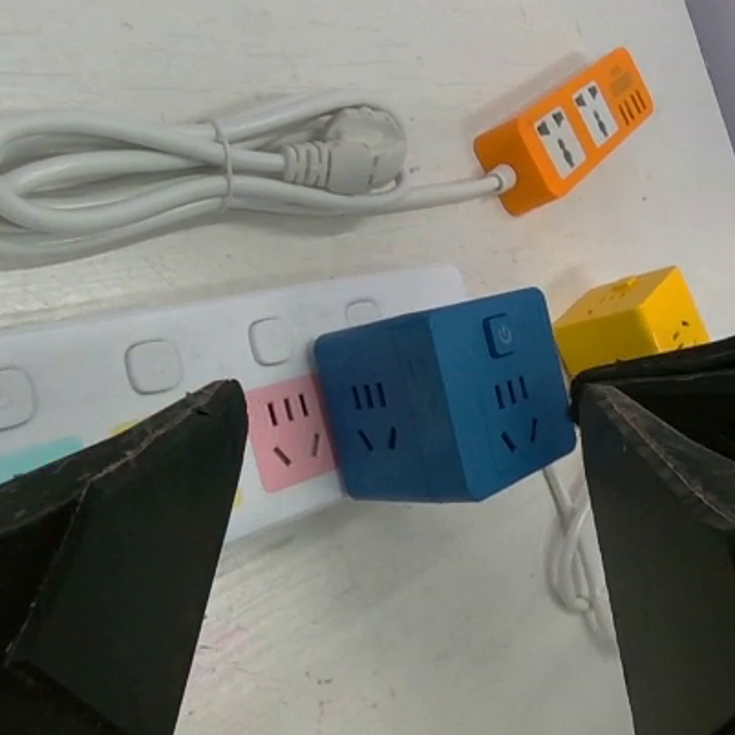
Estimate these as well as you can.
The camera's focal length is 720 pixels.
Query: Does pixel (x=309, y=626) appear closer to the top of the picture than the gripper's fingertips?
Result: no
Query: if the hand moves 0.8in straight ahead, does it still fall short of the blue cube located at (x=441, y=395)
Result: yes
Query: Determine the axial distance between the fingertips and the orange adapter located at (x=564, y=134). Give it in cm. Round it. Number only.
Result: 25
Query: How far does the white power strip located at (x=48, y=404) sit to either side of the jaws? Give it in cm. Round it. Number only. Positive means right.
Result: -10
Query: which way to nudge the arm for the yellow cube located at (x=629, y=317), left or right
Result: right
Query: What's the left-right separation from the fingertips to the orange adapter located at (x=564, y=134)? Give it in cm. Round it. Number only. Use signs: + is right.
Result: +7
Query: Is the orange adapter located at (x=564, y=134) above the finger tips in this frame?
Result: yes
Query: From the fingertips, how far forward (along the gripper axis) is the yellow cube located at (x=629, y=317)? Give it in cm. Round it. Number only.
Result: 15
